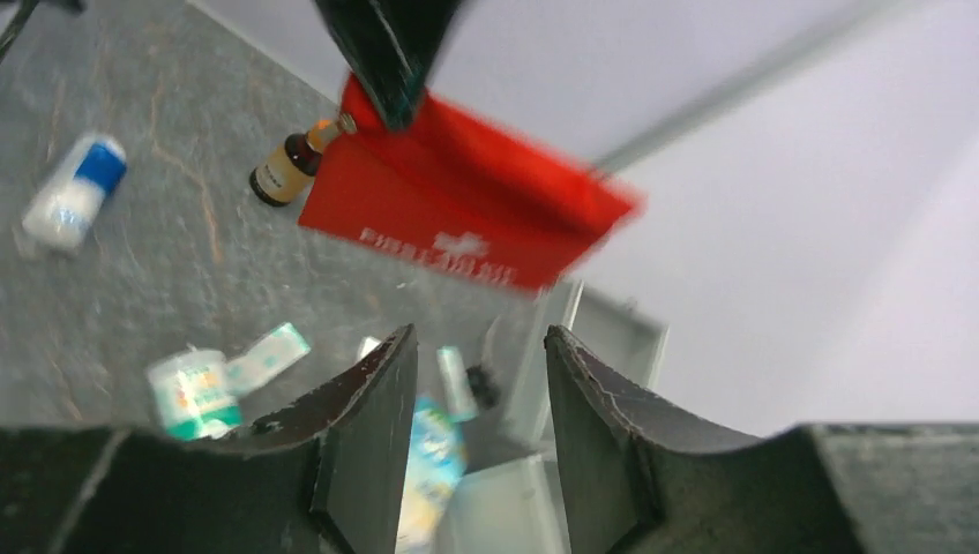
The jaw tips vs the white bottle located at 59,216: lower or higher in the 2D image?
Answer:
Lower
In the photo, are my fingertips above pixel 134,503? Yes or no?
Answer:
Yes
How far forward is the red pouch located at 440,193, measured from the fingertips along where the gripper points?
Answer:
14.5 cm
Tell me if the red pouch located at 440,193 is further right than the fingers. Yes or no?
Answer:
No
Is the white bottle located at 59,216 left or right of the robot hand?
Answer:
Left
